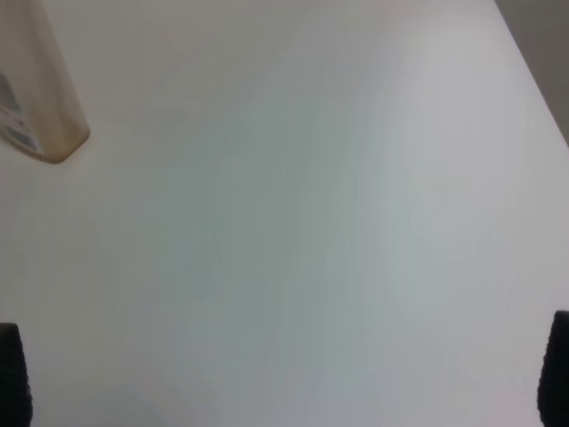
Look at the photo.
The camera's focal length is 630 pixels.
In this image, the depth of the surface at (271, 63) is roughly 48 centimeters.
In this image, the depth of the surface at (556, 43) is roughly 89 centimeters.
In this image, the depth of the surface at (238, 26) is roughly 50 centimeters.
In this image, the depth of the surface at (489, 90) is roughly 46 centimeters.
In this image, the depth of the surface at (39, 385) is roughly 33 centimeters.
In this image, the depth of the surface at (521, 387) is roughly 33 centimeters.
